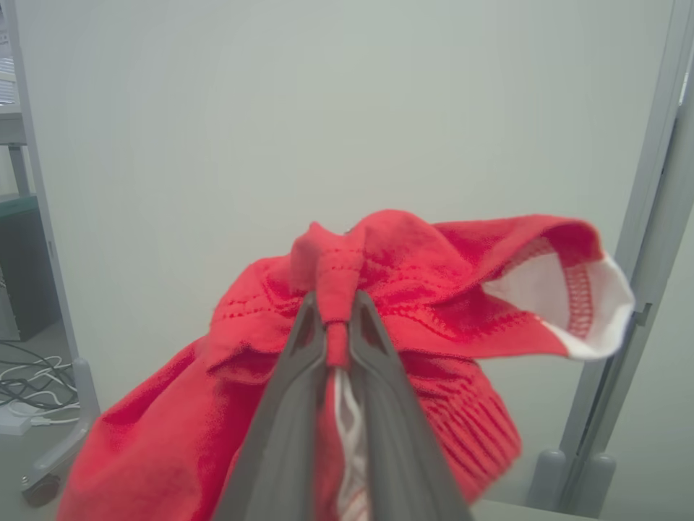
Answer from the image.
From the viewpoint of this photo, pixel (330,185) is 54.5 cm away.
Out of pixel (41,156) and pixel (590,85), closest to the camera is pixel (590,85).
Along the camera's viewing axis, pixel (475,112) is 47.6 cm out.
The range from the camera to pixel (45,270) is 139.8 cm.
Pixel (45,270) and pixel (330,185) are 148.4 cm apart.
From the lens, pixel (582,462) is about 56.8 cm away.
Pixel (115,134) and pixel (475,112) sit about 58.9 cm from each other.
